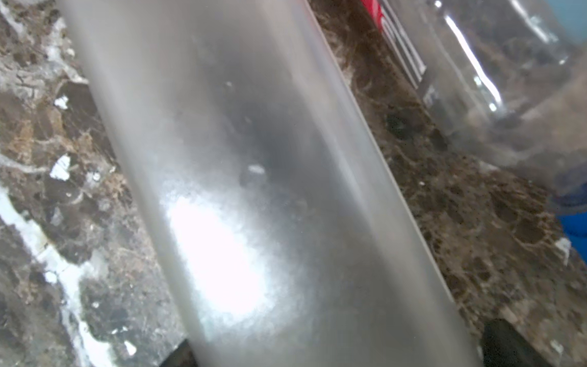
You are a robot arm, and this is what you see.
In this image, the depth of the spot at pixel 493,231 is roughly 0.112 m.
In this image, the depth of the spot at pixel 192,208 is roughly 0.080 m.
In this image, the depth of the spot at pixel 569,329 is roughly 0.107 m.
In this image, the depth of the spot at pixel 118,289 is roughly 0.151 m.
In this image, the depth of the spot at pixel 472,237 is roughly 0.114 m.
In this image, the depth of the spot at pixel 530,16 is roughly 0.061 m.
